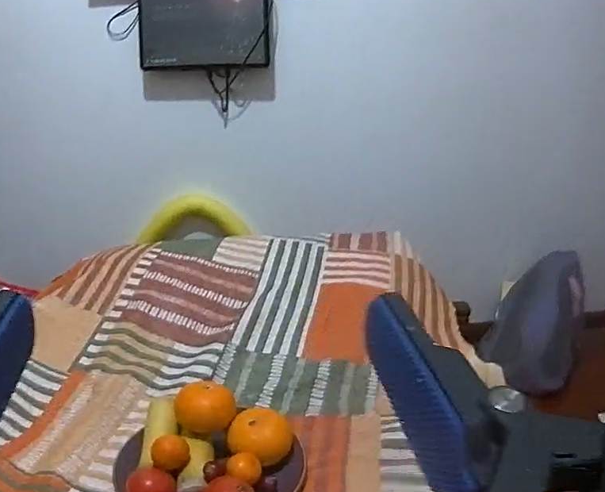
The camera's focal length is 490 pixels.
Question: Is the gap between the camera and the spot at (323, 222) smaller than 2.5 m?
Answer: yes

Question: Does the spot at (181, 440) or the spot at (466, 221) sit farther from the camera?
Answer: the spot at (466, 221)

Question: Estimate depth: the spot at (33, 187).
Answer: ~1.54 m

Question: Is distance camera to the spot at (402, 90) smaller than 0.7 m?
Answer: no

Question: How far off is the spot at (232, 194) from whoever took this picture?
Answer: ~1.57 m

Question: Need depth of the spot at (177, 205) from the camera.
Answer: ~1.54 m

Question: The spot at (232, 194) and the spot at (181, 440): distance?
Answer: ~1.19 m

